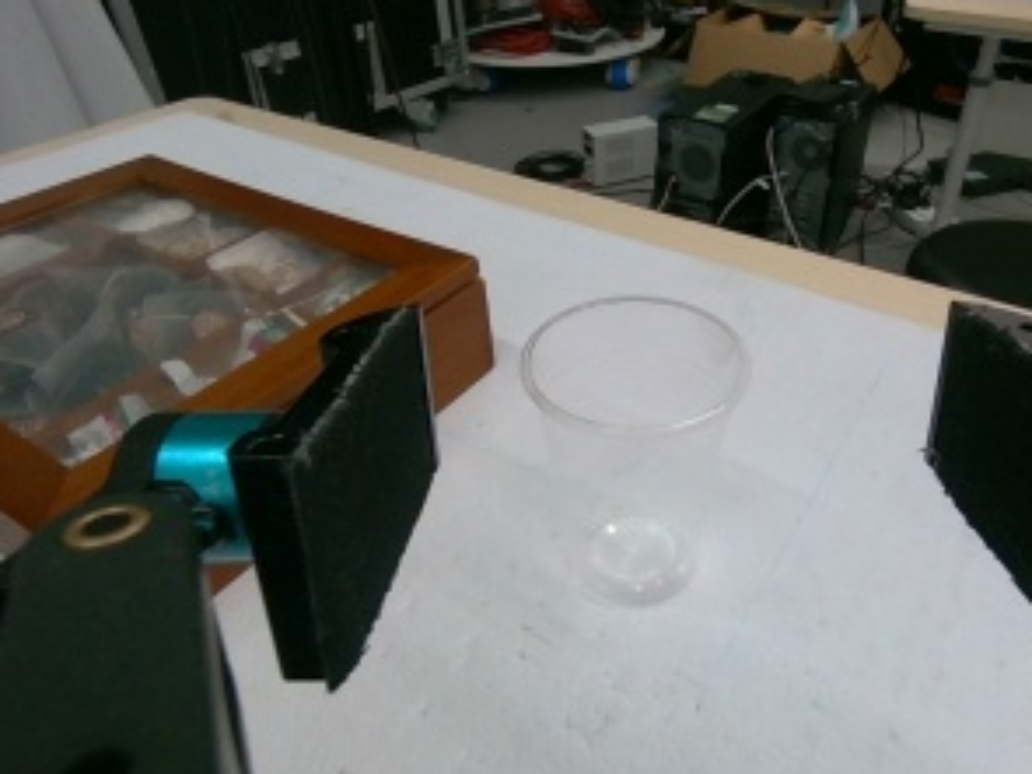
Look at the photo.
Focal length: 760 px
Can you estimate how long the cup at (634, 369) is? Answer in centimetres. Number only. 9.9
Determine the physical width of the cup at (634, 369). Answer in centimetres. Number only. 5.6
